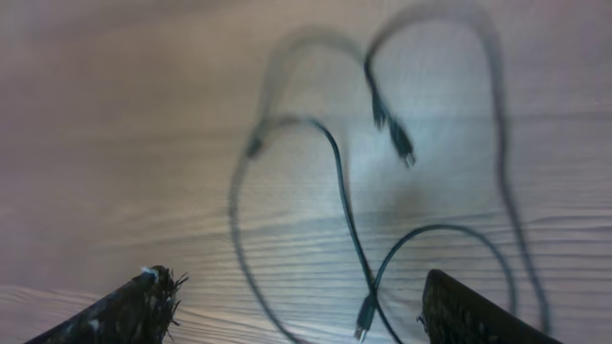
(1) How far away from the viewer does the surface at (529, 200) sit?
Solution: 27.0 cm.
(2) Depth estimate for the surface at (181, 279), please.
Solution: 37.7 cm.
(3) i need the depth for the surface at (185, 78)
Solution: 38.2 cm.
